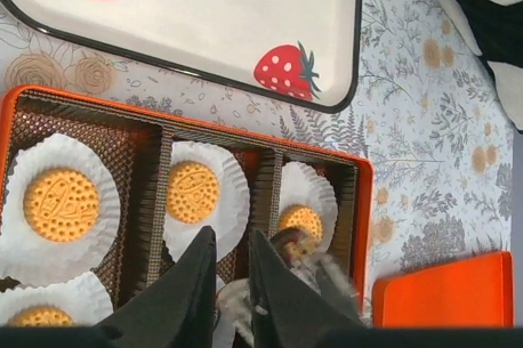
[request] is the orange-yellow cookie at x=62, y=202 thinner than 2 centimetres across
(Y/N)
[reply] N
